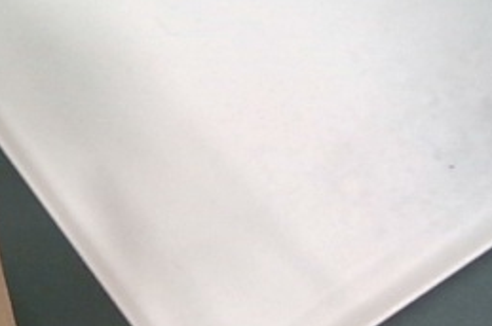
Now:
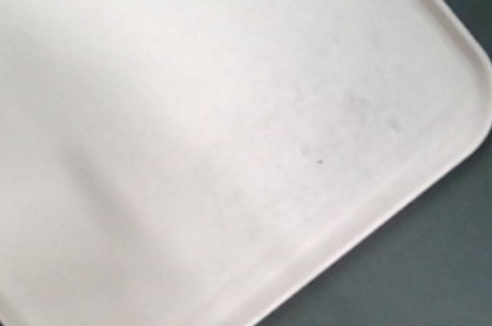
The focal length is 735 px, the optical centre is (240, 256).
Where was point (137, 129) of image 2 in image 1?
[269, 124]
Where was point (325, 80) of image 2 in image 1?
[464, 85]
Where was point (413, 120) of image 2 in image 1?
out of view
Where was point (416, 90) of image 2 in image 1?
out of view
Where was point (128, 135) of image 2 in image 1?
[259, 129]
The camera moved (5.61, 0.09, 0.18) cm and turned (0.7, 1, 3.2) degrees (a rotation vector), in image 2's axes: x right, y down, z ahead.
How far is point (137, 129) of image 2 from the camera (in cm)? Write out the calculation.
In image 1: (269, 124)
Lens distortion: small
Corrected for the turn = (269, 124) rotated by (-0.7, -1, -3.2) degrees = (249, 132)
Parallax in x = 249 - 137 = 112 px
Pixels from centre = 249 - 240 = 9 px
Depth = (focal length · move right - pixels from centre · move ahead) / parallax = (735 · 5.61 - 9 · 0.18) / 112 = (4123.35 - 1.62) / 112 = 4121.73 / 112 = 36.8 cm
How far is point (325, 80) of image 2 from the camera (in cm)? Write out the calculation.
In image 1: (464, 85)
Lens distortion: small
Corrected for the turn = (464, 85) rotated by (-0.7, -1, -3.2) degrees = (440, 83)
Parallax in x = 440 - 325 = 115 px
Pixels from centre = 440 - 240 = 200 px
Depth = (focal length · move right - pixels from centre · move ahead) / parallax = (735 · 5.61 - 200 · 0.18) / 115 = (4123.35 - 36) / 115 = 4087.35 / 115 = 35.5 cm
